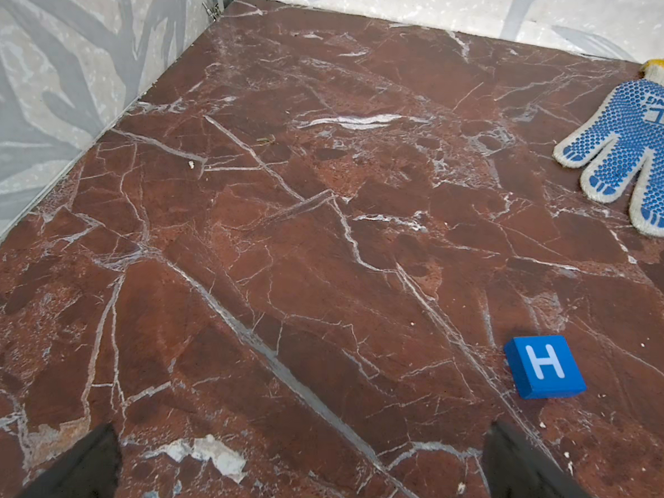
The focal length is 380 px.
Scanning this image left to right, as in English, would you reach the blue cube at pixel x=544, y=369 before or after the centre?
after

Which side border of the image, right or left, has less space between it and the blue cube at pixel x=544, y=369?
right

